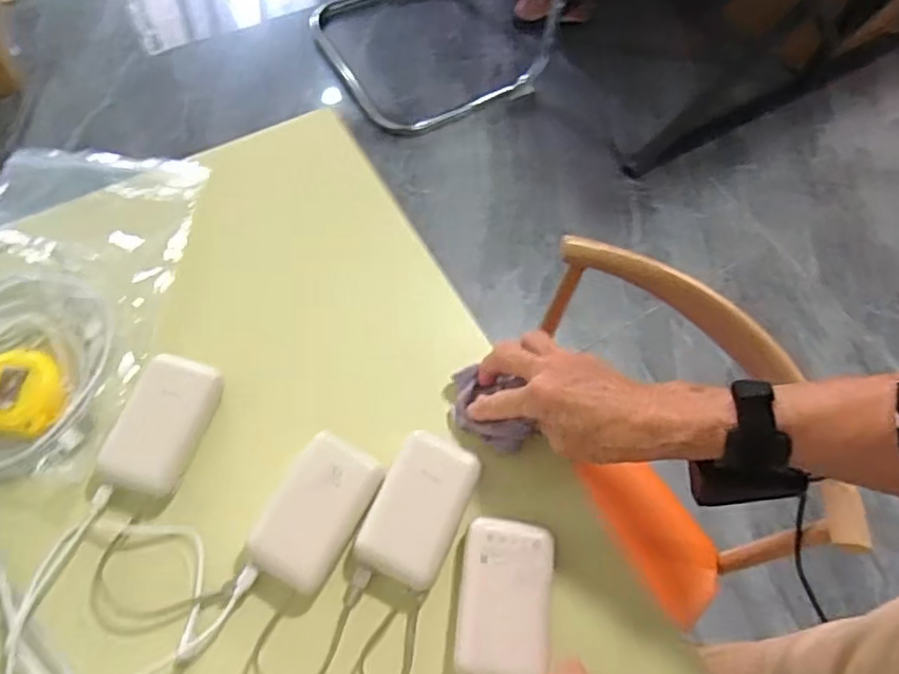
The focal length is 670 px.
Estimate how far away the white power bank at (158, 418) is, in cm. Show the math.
Opposite edges: (192, 360), (126, 493)
Real span ≈ 11.6 cm
Span in the image = sqrt((192 - 126)^2 + (493 - 360)^2) = 148 px
Distance from the camera = focal length * real span / span in the image = 670 * 11.6 / 148 = 52.5 cm
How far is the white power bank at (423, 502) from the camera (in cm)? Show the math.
Opposite edges: (449, 440), (387, 578)
Real span ≈ 11.2 cm
Span in the image = sqrt((449 - 387)^2 + (578 - 440)^2) = 151 px
Distance from the camera = focal length * real span / span in the image = 670 * 11.2 / 151 = 49.7 cm
